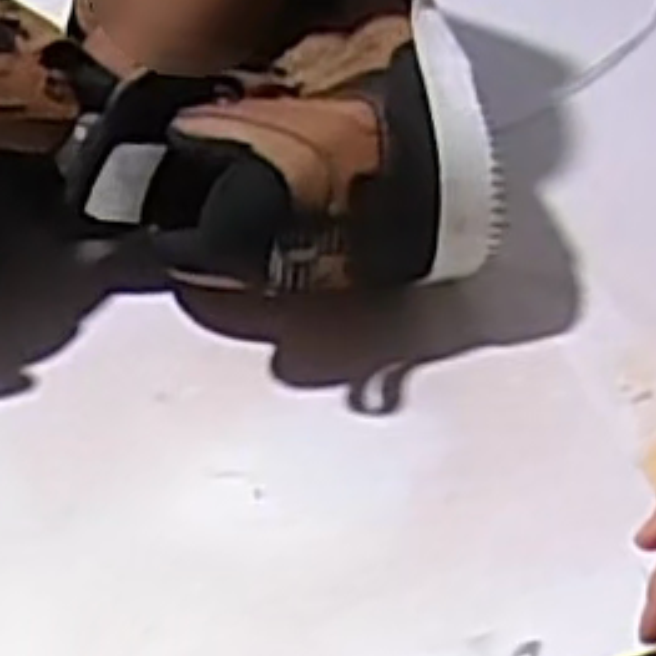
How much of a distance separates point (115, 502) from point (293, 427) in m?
0.073

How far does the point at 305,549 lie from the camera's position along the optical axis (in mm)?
566

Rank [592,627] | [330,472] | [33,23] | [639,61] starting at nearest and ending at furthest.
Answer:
[592,627] < [330,472] < [33,23] < [639,61]

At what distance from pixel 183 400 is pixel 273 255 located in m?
0.082

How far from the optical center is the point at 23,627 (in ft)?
1.828

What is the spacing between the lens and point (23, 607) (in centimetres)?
56.4

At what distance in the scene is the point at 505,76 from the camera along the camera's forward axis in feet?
2.523

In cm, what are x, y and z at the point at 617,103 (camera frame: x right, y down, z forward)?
(14.7, -11.4, 76.9)

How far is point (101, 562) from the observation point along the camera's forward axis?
0.575 meters

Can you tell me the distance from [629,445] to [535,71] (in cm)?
26.6

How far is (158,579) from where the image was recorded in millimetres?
565

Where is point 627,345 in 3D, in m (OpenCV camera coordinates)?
(0.122, 0.007, 0.623)

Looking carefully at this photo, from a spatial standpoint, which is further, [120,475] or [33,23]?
[33,23]

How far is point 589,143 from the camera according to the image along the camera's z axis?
0.746 meters

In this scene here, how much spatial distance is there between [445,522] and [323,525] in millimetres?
45

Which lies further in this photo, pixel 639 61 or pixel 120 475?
pixel 639 61

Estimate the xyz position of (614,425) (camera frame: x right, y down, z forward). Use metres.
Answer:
(0.112, 0.038, 0.595)

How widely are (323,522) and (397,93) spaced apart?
17.4 centimetres

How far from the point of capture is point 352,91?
629mm

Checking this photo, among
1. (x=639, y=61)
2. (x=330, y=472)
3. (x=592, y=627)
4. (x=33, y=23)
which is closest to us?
(x=592, y=627)

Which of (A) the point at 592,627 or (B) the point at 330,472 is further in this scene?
(B) the point at 330,472

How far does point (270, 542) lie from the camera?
572 mm

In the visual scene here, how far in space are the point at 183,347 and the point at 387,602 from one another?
0.173m
